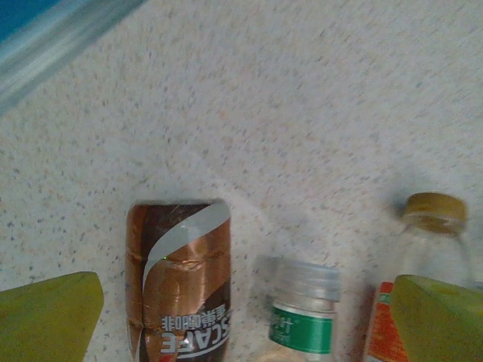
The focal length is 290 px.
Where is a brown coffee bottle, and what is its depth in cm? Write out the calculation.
Pixel: (179, 279)
Edges: (126, 281), (229, 281)
Size in pixels = 229 - 126 = 103 px
Physical size ≈ 5.4 cm
Distance from the camera = focal length × physical size / size in pixels = 290 × 5.4 / 103 = 15.2 cm
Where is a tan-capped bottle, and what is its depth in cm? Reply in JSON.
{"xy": [432, 221], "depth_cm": 20.7}
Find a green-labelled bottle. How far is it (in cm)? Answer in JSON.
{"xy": [302, 311], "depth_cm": 16.7}
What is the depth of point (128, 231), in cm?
15.5
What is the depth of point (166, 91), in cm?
22.1
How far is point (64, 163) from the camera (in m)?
0.20
